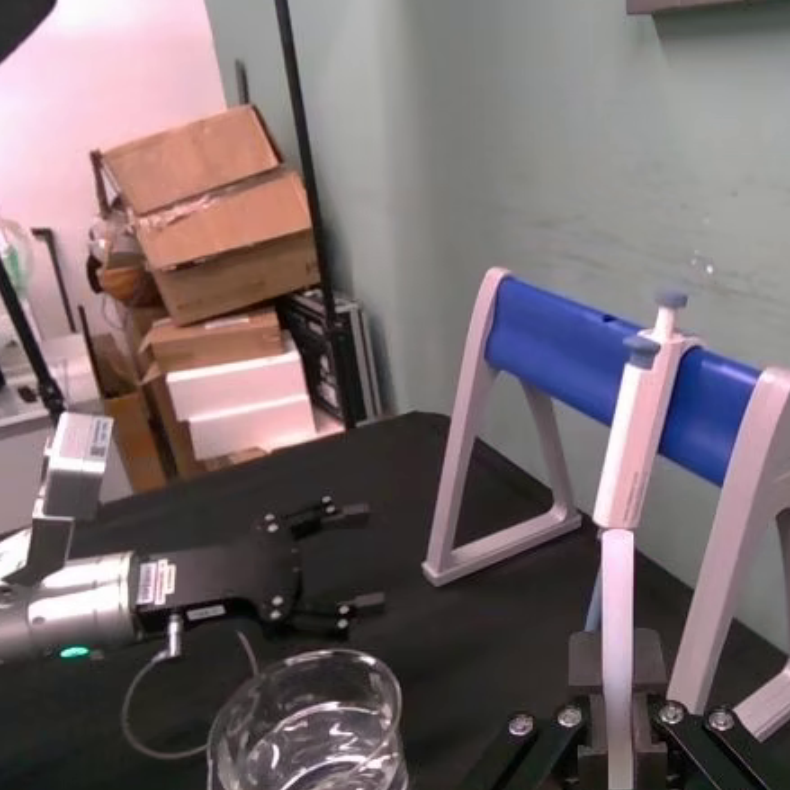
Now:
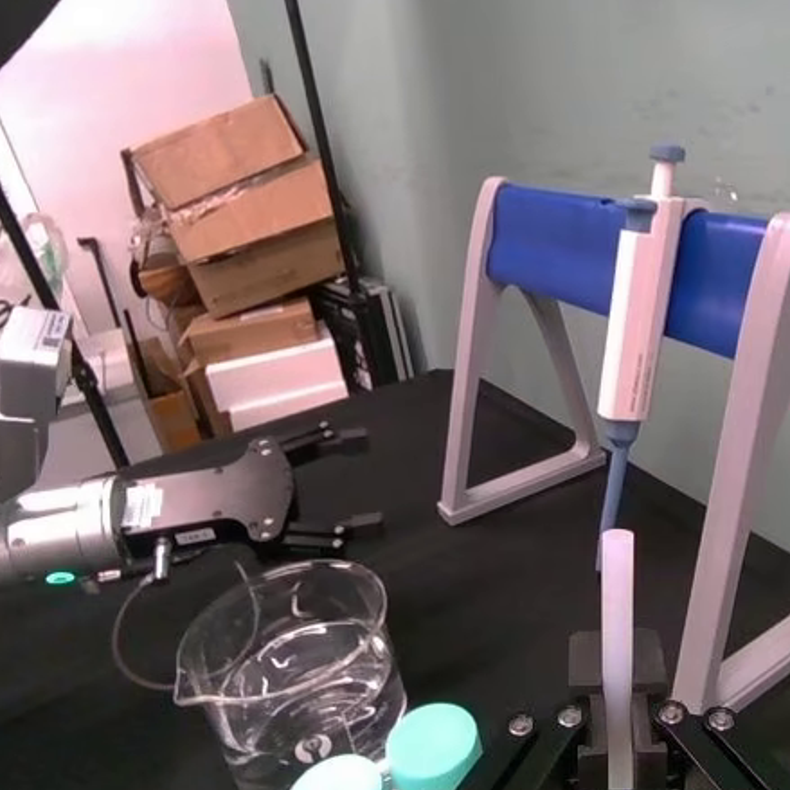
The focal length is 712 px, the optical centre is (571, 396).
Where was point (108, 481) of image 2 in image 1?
[125, 558]
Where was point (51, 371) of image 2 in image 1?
[98, 479]
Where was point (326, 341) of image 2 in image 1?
[292, 354]
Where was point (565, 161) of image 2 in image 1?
[548, 211]
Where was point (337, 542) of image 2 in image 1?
[342, 622]
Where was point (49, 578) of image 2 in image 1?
[64, 653]
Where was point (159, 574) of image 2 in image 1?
[172, 652]
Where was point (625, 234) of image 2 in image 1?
[629, 369]
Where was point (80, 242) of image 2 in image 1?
[33, 232]
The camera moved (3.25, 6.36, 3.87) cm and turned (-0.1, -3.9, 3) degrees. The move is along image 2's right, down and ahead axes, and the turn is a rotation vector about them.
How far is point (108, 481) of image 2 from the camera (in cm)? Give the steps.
Match in image 1: (125, 558)
Lens distortion: small
Corrected for the turn = (125, 558) rotated by (0.1, 3.9, -3) degrees = (199, 571)
Shift in x = 199 - 108 = 91 px
Pixels from centre = 199 - 571 = -372 px
Depth = (focal length * move right - pixels from centre * move ahead) / shift = (712 * 3.25 - (-372) * 3.87) / 91 = (2314 - (-1439.64)) / 91 = 3753.64 / 91 = 41.2 cm
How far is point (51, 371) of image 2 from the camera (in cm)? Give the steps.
Match in image 1: (98, 479)
Lens distortion: small
Corrected for the turn = (98, 479) rotated by (0.1, 3.9, -3) degrees = (170, 497)
Shift in y = 497 - 371 = 126 px
Pixels from centre = 497 - 396 = 101 px
Depth = (focal length * move down - pixels from centre * move ahead) / shift = (712 * 6.36 - 101 * 3.87) / 126 = (4528.32 - 390.87) / 126 = 4137.45 / 126 = 32.8 cm
